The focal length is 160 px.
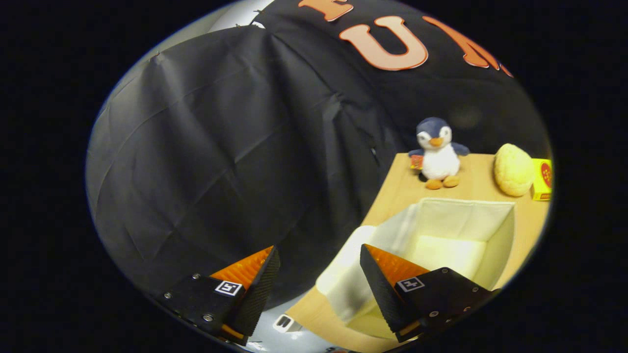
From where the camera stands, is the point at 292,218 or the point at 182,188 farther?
the point at 292,218

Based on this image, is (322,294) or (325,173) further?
(325,173)

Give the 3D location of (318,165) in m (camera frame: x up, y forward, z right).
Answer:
(0.093, 0.767, 0.000)

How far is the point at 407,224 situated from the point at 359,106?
2.320 ft

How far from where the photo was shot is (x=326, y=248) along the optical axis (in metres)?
0.808

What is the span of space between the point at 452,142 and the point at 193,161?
0.796m

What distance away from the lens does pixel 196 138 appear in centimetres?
40.9

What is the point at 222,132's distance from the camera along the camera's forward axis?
0.470m

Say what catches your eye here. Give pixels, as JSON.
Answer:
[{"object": "pale strip", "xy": [231, 17]}]

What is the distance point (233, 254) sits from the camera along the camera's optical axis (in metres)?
0.502

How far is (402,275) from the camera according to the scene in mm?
80

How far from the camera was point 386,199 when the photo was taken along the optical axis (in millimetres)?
487

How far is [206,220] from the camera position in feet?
1.457

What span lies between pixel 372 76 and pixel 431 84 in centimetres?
26.9

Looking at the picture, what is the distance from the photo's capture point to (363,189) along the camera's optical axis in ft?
3.059

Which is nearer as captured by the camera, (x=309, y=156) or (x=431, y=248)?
(x=431, y=248)

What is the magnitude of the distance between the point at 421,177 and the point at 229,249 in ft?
2.476

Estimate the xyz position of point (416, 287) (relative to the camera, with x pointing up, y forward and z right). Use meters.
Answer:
(-0.067, 0.058, 0.055)
